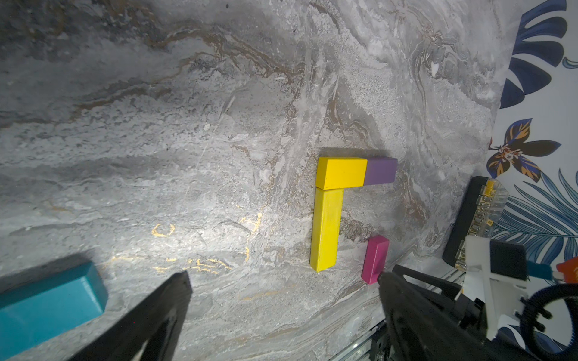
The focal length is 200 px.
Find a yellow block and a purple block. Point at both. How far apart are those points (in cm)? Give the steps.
Yellow block: at (328, 198), depth ≈ 20.9 cm
Purple block: at (382, 167), depth ≈ 24.3 cm
Offset across the image ≈ 7.9 cm
Depth offset = 24.3 - 20.9 = 3.4 cm
Total distance = sqrt(offset across the image^2 + depth offset^2) = sqrt(7.9^2 + 3.4^2) = 8.6 cm
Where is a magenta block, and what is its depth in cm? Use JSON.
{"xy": [378, 245], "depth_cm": 27.9}
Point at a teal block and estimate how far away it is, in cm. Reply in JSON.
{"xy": [49, 306], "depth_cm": 11.4}
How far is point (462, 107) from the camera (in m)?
0.351
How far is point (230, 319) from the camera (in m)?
0.195
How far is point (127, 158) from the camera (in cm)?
13.0
